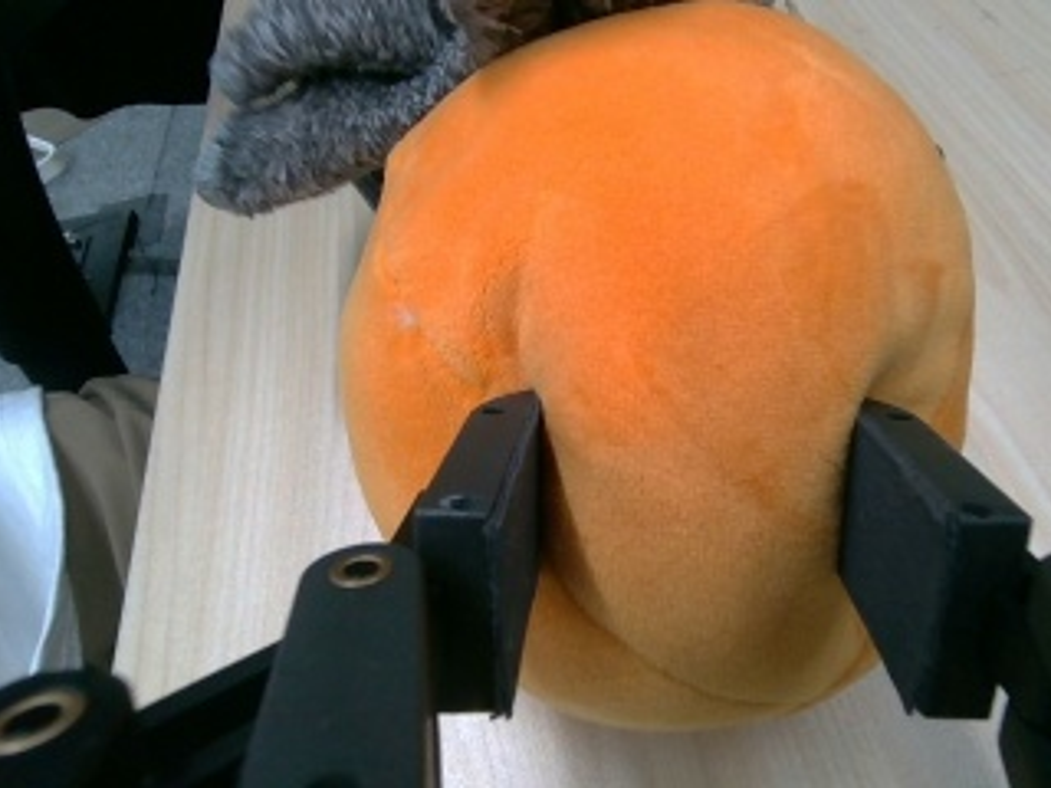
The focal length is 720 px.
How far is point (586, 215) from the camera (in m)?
0.109
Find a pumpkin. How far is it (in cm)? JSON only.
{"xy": [661, 329], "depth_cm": 8.6}
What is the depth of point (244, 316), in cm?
23.1
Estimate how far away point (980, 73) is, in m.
0.293
